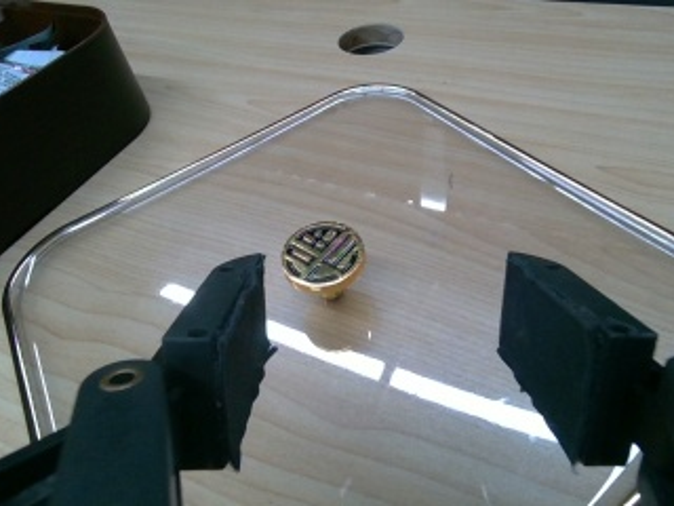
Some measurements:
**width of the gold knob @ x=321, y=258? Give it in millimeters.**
~32 millimeters

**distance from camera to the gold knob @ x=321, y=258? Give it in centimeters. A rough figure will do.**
~18 centimeters

